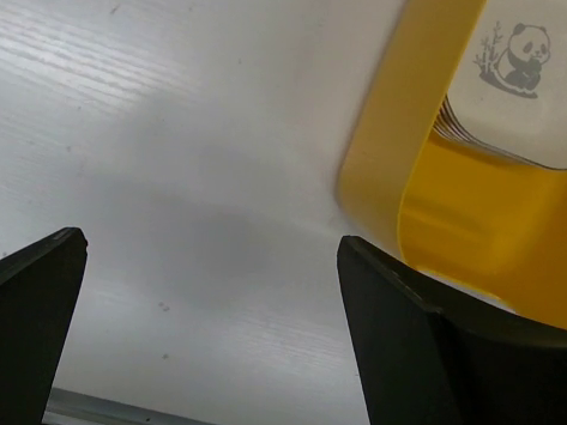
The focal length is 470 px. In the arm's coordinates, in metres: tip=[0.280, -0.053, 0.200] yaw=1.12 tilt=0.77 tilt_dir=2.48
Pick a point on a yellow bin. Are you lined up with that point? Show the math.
Yellow bin: at (519, 232)
Where the gripper would land if lowered straight down: (168, 176)
Gap right in the image ≈ 0.286 m
Gap up in the image ≈ -0.048 m
Image right, in the arm's axes = (cos(yaw), sin(yaw)) = (cos(1.12), sin(1.12)) = (0.436, 0.900)
Image up, in the arm's axes = (-sin(yaw), cos(yaw)) = (-0.900, 0.436)
Move = gap right × image right + gap up × image up = 0.286 × (0.436, 0.900) + (-0.048) × (-0.900, 0.436) = (0.168, 0.236) m
New position = tip + move = (0.280, -0.053) + (0.168, 0.236) = (0.448, 0.183) m
Distance to move = √(0.168² + 0.236²) = 0.290 m
Lined up (within 0.02 m)? 0.290 ≥ 0.02, so no
